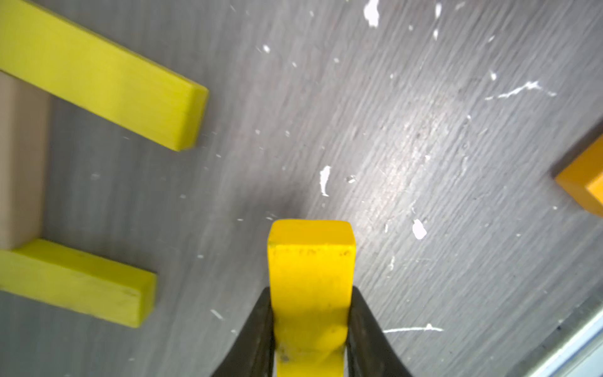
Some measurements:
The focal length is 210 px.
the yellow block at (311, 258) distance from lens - 2.7 in
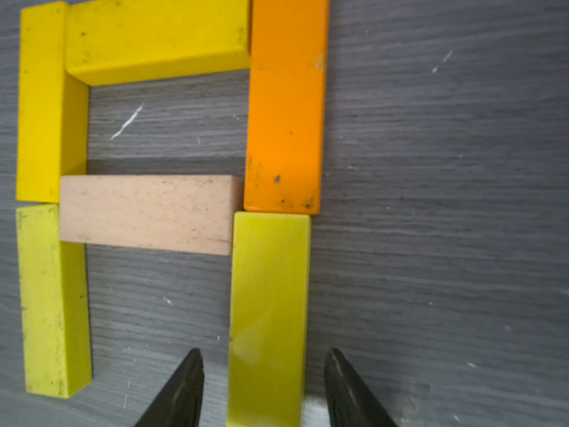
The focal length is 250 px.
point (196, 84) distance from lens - 4.4 in
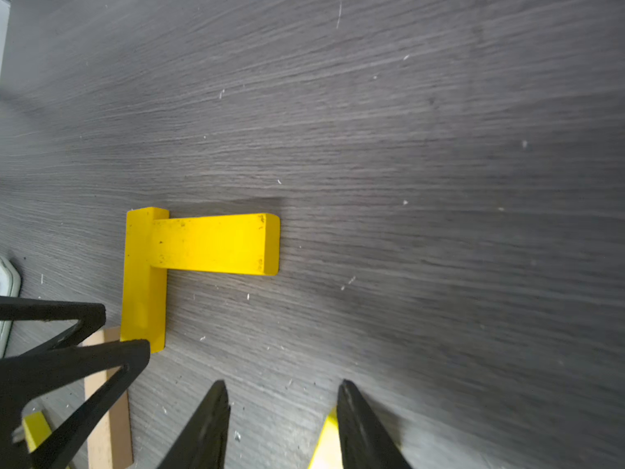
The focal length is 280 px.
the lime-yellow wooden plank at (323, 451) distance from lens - 4.5 in
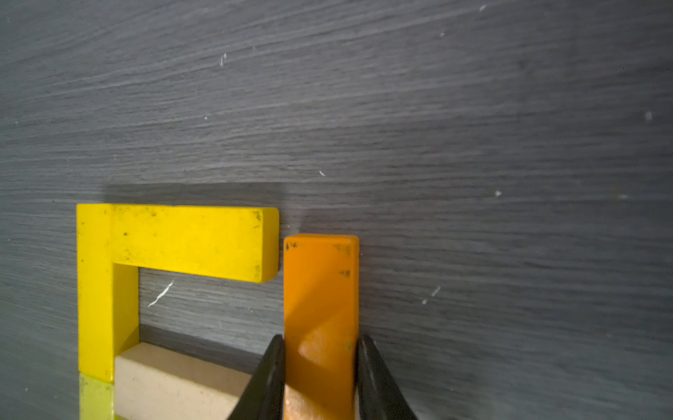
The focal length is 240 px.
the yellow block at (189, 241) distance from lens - 4.2 in
